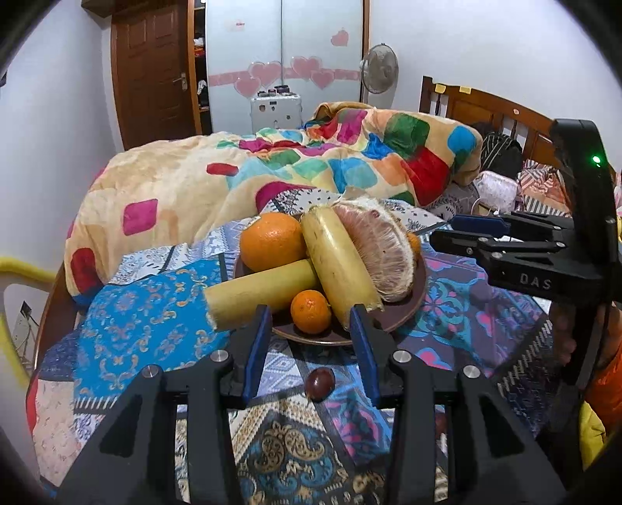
Is the fan farther from the camera or closer to it than the small orange at pixel (x=310, y=309)?
A: farther B: closer
A: farther
in the photo, does the plate at pixel (x=396, y=314) have to go down or up to get to the wooden headboard at pixel (x=467, y=106)?
A: up B: down
A: up
Can you tell me if the small orange at pixel (x=310, y=309) is narrow enough for a gripper that opens to 5.4cm?
A: Yes B: No
A: Yes
In this photo, would you say the fan is down or up from the small orange at pixel (x=310, y=309)?
A: down B: up
B: up
In terms of the image's left and right, which way does the small orange at pixel (x=310, y=309) go to reach the wooden headboard at pixel (x=467, y=106)?
A: right B: left
A: right
Relative to the camera, is the wooden headboard at pixel (x=467, y=106) closer or farther than the small orange at pixel (x=310, y=309)?
A: farther B: closer
A: farther
Which way does the fan need to move relative to the camera to reach the plate at pixel (x=396, y=314), farther or closer?
A: farther B: closer
B: closer
